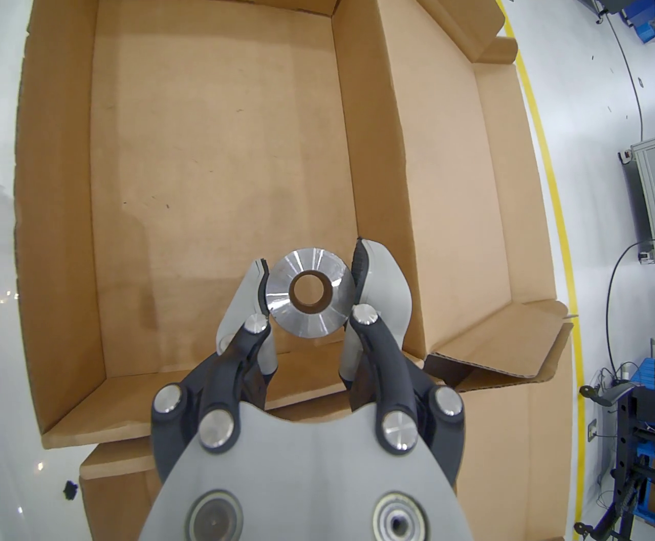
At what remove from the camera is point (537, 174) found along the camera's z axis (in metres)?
0.291

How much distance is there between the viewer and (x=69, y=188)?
0.143 metres

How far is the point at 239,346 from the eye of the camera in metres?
0.081

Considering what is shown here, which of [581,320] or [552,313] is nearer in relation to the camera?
[552,313]

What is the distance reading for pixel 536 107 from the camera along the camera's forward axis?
130.7cm

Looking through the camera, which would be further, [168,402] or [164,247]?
[164,247]

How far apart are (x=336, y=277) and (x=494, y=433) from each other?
0.746 ft

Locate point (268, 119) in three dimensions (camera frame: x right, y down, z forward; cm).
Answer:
(-4.2, -11.9, 20.3)

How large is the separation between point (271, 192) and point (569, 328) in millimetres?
300

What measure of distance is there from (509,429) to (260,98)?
0.395 metres

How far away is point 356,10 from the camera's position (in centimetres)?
18.6

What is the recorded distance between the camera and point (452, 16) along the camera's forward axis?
0.226 meters

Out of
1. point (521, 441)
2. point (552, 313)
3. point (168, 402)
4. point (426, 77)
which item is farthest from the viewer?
point (521, 441)

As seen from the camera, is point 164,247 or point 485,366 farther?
point 164,247

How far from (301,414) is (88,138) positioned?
0.235 meters

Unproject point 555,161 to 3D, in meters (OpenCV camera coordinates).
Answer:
(1.409, -0.593, 1.333)

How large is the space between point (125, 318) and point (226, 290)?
0.070m

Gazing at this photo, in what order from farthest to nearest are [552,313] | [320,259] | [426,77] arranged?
[552,313] → [426,77] → [320,259]

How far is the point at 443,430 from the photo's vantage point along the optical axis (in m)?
0.062

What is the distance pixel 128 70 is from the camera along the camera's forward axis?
0.175 metres

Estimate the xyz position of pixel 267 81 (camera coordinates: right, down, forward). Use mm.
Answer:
(-43, -154, 204)

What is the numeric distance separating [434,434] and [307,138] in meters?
0.218

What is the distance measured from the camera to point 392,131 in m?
0.168
